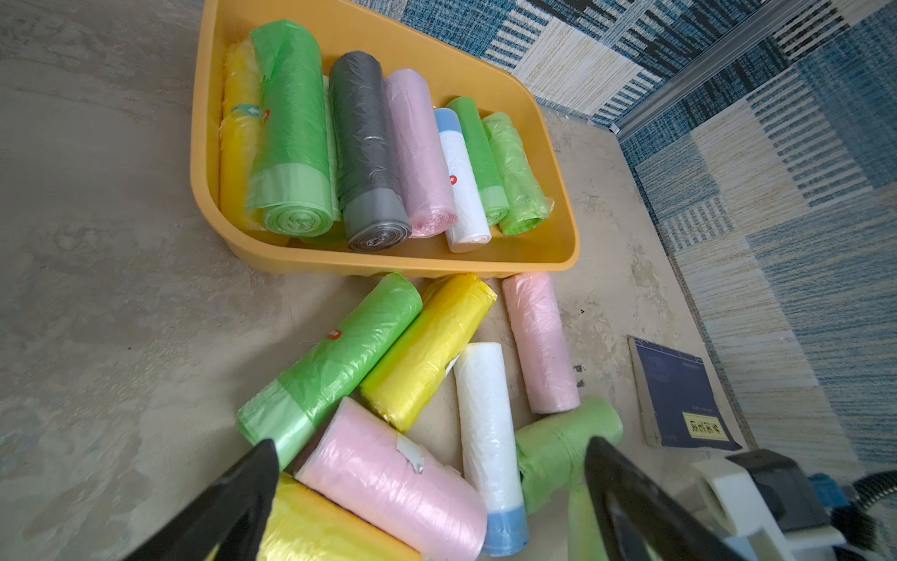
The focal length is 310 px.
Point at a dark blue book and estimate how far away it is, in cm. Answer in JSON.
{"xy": [683, 421], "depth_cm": 42.7}
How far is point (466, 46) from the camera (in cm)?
45.2
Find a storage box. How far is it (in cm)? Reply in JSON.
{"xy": [347, 28], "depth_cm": 29.8}
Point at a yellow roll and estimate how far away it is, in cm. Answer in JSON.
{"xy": [400, 386], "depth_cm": 22.6}
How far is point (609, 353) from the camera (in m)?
0.42
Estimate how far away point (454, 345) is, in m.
0.26
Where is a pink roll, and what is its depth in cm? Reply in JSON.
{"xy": [366, 466], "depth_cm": 19.2}
